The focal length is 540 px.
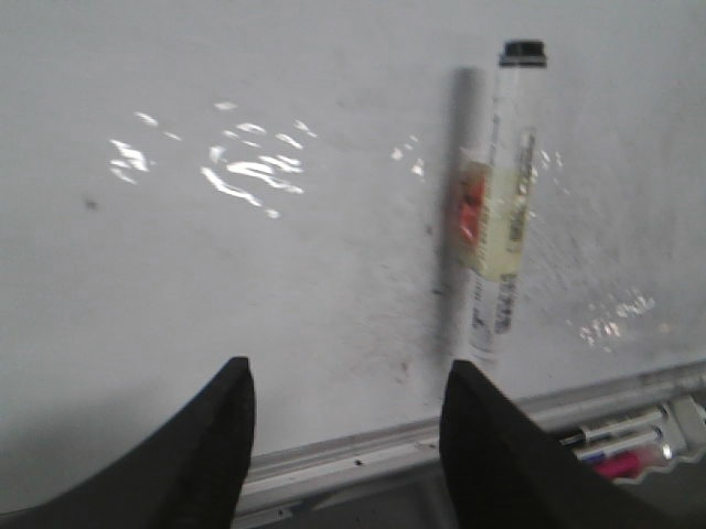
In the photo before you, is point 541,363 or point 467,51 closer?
point 467,51

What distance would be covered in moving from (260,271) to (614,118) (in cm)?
17.0

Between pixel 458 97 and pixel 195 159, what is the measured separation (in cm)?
9.8

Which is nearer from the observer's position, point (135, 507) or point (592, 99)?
point (135, 507)

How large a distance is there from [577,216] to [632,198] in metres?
0.036

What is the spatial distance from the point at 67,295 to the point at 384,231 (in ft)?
0.340

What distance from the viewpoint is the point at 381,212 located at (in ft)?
0.644

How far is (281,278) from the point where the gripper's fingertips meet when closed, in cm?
7.5

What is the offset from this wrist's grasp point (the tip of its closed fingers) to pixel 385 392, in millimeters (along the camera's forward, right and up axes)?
(101, 13, -27)

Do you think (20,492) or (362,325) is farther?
(362,325)

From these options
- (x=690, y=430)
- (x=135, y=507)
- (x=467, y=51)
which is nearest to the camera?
(x=135, y=507)

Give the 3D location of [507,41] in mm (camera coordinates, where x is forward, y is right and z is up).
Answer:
(204, 57, 75)

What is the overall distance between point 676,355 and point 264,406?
24.6cm

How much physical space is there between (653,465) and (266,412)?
43.8 cm

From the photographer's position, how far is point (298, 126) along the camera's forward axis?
6.83 inches

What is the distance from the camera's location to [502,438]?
0.085m

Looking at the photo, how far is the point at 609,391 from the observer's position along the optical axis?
28.6cm

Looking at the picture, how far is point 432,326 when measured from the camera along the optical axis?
0.221 metres

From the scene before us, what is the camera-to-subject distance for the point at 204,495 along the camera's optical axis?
0.082 metres

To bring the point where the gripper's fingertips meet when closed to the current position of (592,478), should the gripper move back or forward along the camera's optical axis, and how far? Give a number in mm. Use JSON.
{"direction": "back", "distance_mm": 43}

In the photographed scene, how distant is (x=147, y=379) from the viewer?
170mm

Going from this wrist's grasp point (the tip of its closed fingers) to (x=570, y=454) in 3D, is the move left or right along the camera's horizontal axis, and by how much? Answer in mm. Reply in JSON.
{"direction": "right", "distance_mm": 32}

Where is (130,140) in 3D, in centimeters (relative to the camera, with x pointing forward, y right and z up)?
(15.2, -6.2, 2.8)

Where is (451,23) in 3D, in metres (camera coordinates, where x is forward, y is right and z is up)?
(0.191, 0.034, 0.076)

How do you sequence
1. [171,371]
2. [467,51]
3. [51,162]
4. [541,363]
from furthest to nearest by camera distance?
1. [541,363]
2. [467,51]
3. [171,371]
4. [51,162]

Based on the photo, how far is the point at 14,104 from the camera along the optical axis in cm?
13.8

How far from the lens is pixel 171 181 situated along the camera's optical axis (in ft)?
0.523
